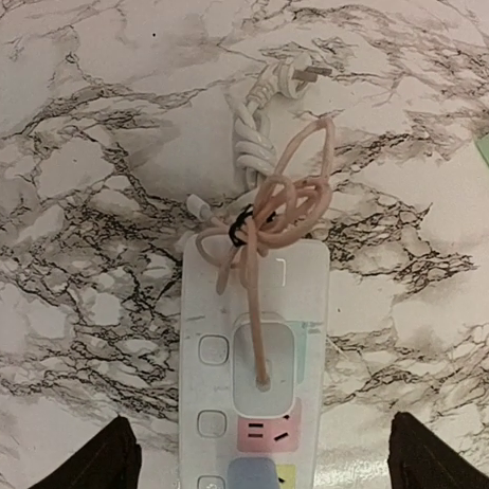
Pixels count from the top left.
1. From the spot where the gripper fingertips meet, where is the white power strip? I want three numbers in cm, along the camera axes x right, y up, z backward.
(-1.3, -4.2, -8.5)
